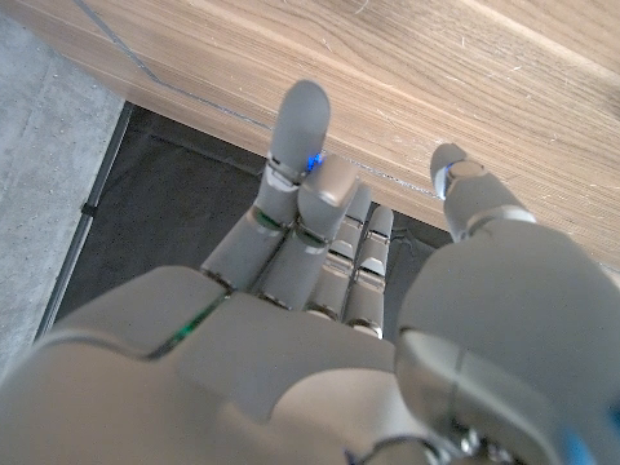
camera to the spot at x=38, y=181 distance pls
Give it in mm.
664 mm.
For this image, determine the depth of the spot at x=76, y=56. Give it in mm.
567 mm.
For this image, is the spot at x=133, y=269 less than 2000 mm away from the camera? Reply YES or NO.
YES.
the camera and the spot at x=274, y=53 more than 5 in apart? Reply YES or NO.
YES.
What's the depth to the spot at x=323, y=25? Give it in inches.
9 in.
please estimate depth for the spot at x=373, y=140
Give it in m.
0.38 m.
